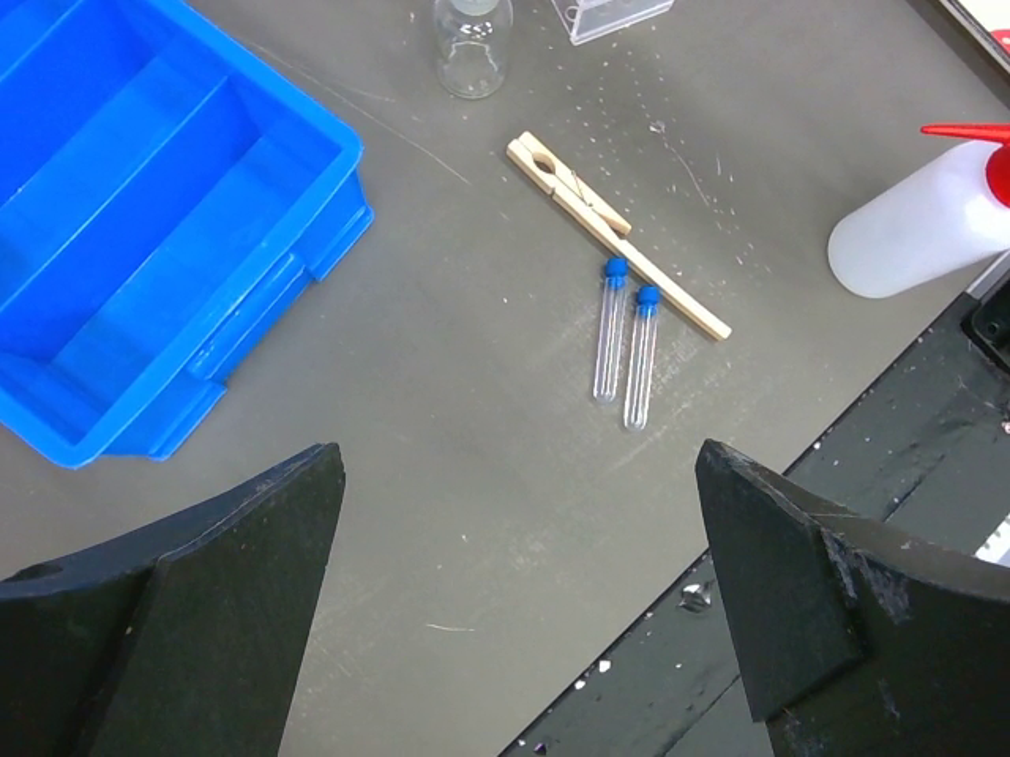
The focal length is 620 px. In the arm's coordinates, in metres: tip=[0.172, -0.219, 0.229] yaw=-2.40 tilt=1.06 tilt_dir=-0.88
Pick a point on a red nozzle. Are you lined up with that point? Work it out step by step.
Red nozzle: pixel (941, 130)
Where the gripper would land if lowered vertically: (485, 481)
Offset right in the image ~ 0.195 m
Offset up in the image ~ 0.151 m
Image right, in the arm's axes = (cos(yaw), sin(yaw)) = (cos(-2.40), sin(-2.40)) = (-0.737, -0.675)
Image up, in the arm's axes = (-sin(yaw), cos(yaw)) = (0.675, -0.737)
Move = offset right * image right + offset up * image up = 0.195 * (-0.737, -0.675) + 0.151 * (0.675, -0.737) = (-0.042, -0.243) m
New position = tip + move = (0.172, -0.219) + (-0.042, -0.243) = (0.130, -0.462) m
Length of the move = sqrt((-0.042)**2 + (-0.243)**2) = 0.247 m
Lined up (within 0.02 m)? 0.247 >= 0.02, so no
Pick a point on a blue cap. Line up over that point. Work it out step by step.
Blue cap: pixel (647, 295)
Where the gripper would land if lowered vertically: (485, 481)
Offset right in the image ~ 0.096 m
Offset up in the image ~ 0.111 m
Image right, in the arm's axes = (cos(yaw), sin(yaw)) = (cos(-2.40), sin(-2.40)) = (-0.737, -0.675)
Image up, in the arm's axes = (-sin(yaw), cos(yaw)) = (0.675, -0.737)
Move = offset right * image right + offset up * image up = 0.096 * (-0.737, -0.675) + 0.111 * (0.675, -0.737) = (0.004, -0.147) m
New position = tip + move = (0.172, -0.219) + (0.004, -0.147) = (0.176, -0.366) m
Length of the move = sqrt(0.004**2 + (-0.147)**2) = 0.147 m
Lined up before moving (within 0.02 m)? 0.147 >= 0.02, so no
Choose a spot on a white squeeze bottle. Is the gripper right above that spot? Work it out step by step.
White squeeze bottle: pixel (938, 221)
Where the gripper would land if lowered vertically: (485, 481)
Offset right in the image ~ 0.227 m
Offset up in the image ~ 0.130 m
Image right, in the arm's axes = (cos(yaw), sin(yaw)) = (cos(-2.40), sin(-2.40)) = (-0.737, -0.675)
Image up, in the arm's axes = (-sin(yaw), cos(yaw)) = (0.675, -0.737)
Move = offset right * image right + offset up * image up = 0.227 * (-0.737, -0.675) + 0.130 * (0.675, -0.737) = (-0.080, -0.249) m
New position = tip + move = (0.172, -0.219) + (-0.080, -0.249) = (0.092, -0.468) m
Length of the move = sqrt((-0.080)**2 + (-0.249)**2) = 0.262 m
Lined up (within 0.02 m)? 0.262 >= 0.02, so no
